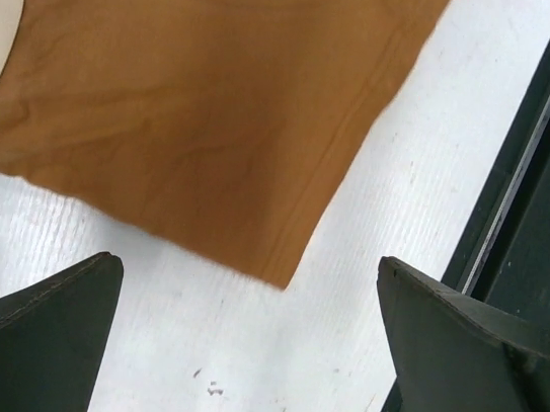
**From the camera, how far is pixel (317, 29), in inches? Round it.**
About 9 in

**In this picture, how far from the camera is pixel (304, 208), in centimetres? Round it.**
About 23 cm

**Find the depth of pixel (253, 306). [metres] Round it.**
About 0.24 m

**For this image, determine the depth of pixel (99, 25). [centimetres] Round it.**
About 19 cm

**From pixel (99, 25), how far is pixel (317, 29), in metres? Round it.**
About 0.10 m

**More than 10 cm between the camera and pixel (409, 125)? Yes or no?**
Yes

